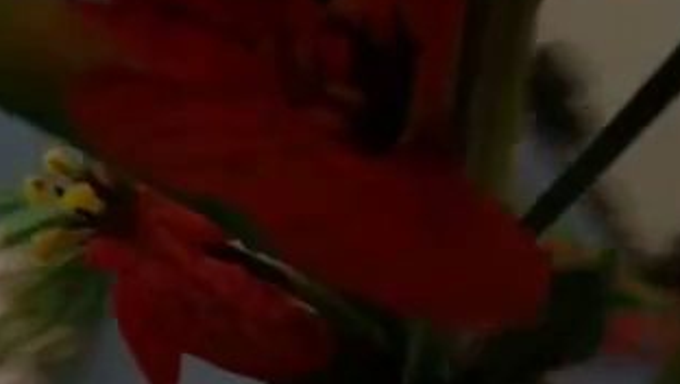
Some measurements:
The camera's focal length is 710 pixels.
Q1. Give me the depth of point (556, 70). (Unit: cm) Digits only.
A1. 54.0

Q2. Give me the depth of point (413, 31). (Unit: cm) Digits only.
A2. 6.9

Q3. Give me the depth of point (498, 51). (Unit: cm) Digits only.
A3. 6.7

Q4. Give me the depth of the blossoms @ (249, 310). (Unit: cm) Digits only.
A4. 9.3

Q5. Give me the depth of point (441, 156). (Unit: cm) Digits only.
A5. 7.2

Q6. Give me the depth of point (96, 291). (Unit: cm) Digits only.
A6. 41.0

